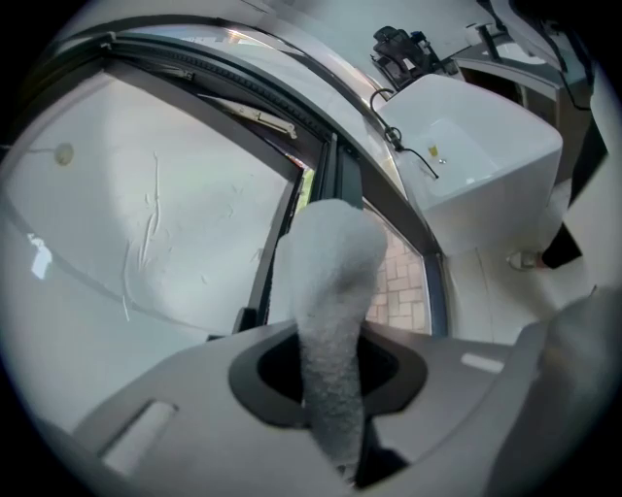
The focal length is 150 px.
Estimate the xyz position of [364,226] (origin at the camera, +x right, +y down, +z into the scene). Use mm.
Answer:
(35, -13, 98)

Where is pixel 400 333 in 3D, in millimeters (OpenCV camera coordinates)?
(49, 50, 69)

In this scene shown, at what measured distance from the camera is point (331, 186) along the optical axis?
0.21m

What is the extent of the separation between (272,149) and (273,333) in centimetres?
35.8

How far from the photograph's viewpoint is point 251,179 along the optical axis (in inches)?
10.99

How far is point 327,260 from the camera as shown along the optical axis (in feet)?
0.29

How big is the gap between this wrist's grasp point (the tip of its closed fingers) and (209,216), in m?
0.22

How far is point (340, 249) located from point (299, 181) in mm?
286

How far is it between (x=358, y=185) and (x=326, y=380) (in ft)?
0.95

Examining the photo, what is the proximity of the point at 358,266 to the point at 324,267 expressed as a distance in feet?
0.07

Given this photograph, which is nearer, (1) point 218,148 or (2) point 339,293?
(2) point 339,293

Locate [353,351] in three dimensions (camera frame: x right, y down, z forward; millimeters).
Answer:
(24, 66, 78)

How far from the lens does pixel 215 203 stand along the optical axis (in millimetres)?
216

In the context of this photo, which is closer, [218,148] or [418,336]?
[418,336]

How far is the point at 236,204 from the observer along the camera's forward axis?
9.55 inches

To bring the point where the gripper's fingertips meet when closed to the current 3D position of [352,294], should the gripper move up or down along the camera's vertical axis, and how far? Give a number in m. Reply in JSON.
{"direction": "up", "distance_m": 0.023}

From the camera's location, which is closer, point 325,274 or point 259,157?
point 325,274

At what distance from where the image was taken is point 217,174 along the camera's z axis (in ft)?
0.75

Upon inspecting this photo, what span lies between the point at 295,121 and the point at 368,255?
310 mm

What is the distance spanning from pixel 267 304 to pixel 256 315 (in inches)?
0.86

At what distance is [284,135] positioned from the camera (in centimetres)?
27.3

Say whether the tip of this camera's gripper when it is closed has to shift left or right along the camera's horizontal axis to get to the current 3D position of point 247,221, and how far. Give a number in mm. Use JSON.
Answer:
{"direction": "left", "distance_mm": 128}

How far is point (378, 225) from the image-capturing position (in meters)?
0.10

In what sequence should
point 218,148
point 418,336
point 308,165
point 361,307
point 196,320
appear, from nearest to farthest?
point 418,336, point 361,307, point 196,320, point 218,148, point 308,165

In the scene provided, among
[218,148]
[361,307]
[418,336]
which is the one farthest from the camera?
[218,148]

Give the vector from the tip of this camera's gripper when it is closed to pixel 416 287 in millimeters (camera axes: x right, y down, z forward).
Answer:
(668, 225, 735)

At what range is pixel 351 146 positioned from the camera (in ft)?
0.98
